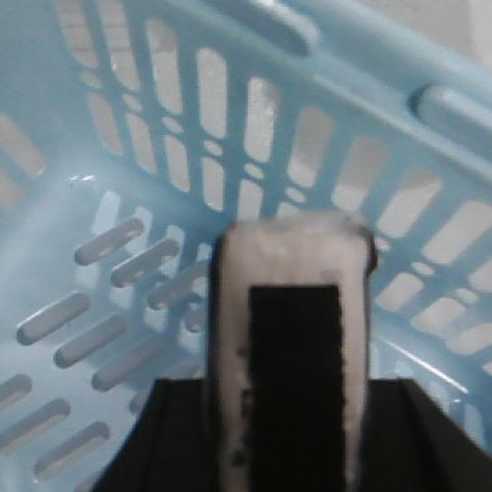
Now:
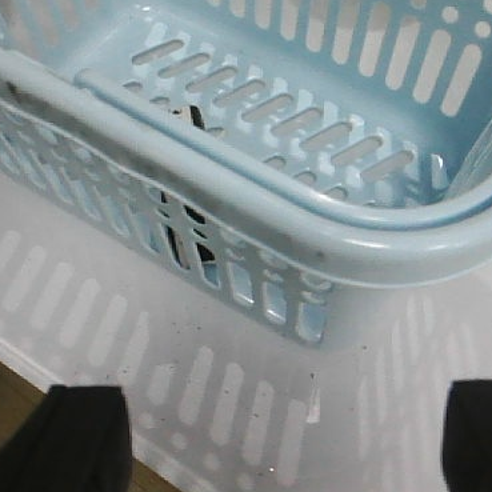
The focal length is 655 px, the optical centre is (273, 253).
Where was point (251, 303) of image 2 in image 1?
out of view
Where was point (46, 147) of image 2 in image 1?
out of view
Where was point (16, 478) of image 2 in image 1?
on the gripper
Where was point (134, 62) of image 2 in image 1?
[78, 260]
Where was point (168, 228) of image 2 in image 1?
out of view
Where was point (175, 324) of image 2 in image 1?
out of view
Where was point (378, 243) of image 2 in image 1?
out of view
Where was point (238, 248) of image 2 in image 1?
out of view
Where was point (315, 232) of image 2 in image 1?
out of view
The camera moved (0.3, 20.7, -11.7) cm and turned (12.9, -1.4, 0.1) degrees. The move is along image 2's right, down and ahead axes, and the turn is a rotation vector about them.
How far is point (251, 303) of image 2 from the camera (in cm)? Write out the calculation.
In image 1: out of view, so can't triangulate
Depth ≈ 34.1 cm
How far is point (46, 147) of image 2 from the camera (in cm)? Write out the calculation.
In image 1: out of view, so can't triangulate
Depth ≈ 30.4 cm
